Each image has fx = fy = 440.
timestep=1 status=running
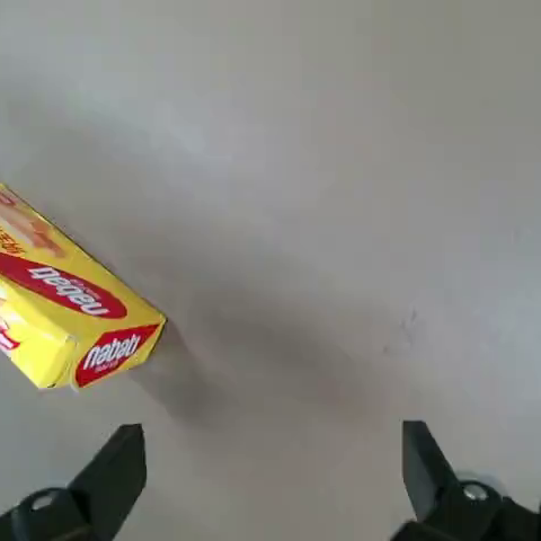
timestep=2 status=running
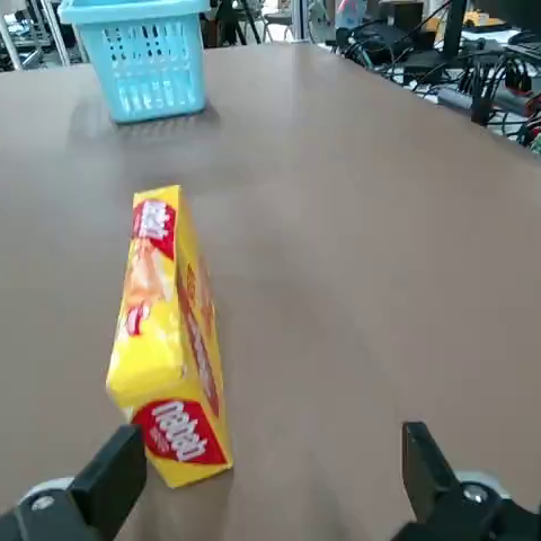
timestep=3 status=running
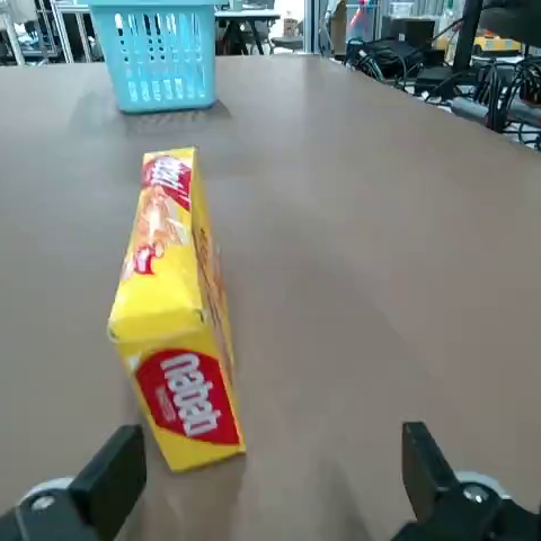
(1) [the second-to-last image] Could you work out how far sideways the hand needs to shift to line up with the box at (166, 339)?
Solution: Just about 55 mm left.
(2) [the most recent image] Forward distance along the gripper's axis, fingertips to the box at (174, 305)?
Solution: Close to 10 mm.
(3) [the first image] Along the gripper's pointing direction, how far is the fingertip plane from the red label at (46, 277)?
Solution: Around 130 mm to go.
